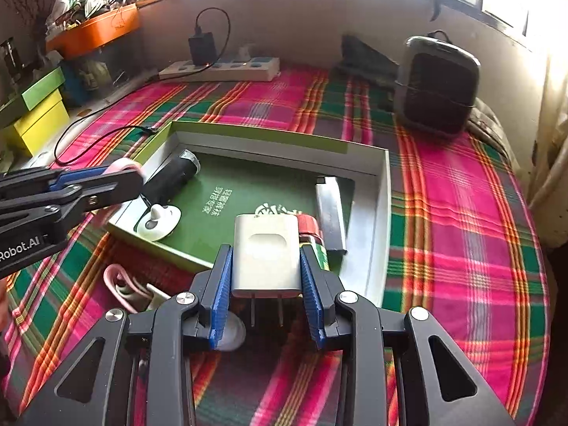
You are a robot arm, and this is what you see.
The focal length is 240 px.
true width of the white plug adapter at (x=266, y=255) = 3.1 centimeters
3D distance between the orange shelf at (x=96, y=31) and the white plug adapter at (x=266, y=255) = 59.3 centimeters
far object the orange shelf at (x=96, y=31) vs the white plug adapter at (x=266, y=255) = the orange shelf
